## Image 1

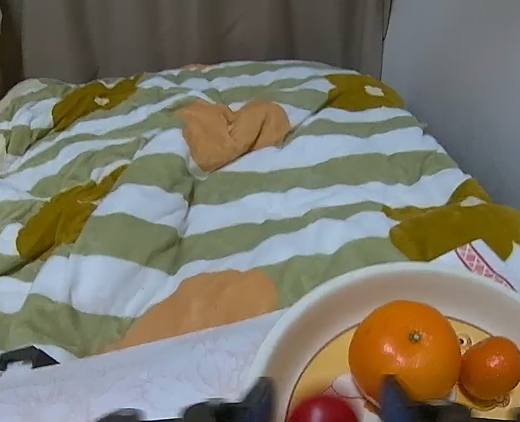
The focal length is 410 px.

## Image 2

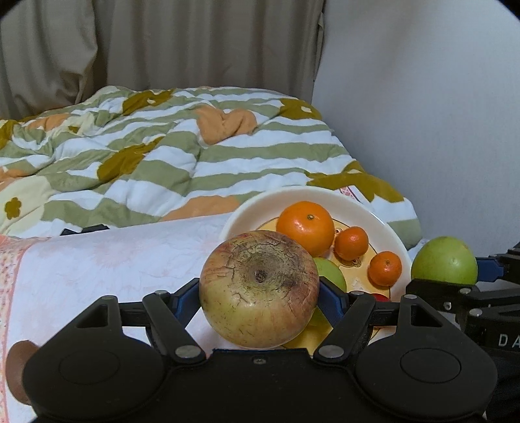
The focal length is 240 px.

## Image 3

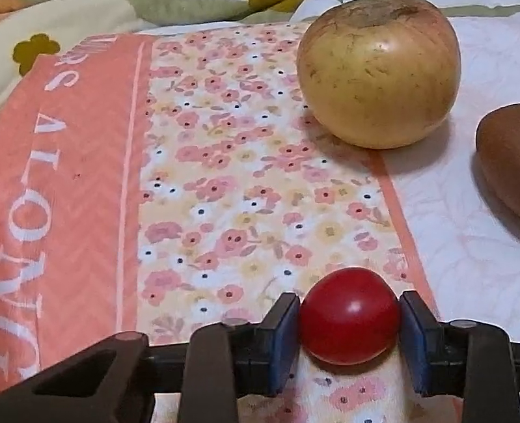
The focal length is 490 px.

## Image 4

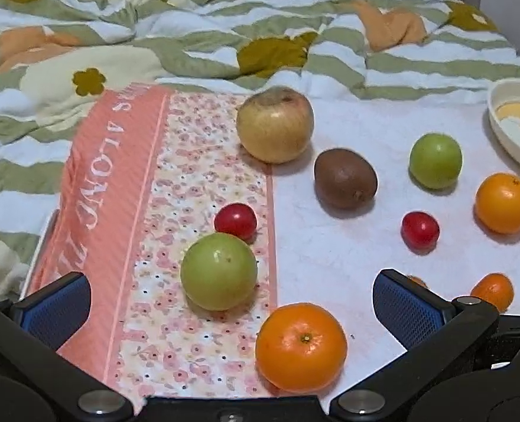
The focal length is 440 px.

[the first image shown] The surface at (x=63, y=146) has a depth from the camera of 78.2 cm.
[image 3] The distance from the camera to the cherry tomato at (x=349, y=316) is 13.9 cm.
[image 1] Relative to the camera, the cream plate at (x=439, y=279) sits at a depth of 22.9 cm.
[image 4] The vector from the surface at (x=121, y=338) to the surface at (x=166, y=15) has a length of 86.1 cm.
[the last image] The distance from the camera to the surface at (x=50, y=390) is 6.4 cm.
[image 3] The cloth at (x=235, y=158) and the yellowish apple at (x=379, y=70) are 7.7 cm apart.
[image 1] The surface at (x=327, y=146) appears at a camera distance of 73.9 cm.
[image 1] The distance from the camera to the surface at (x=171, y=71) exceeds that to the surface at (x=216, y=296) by 62.7 cm.
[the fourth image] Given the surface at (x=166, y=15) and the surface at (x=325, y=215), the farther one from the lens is the surface at (x=166, y=15).
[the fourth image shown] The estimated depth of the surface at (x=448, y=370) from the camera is 7.5 cm.
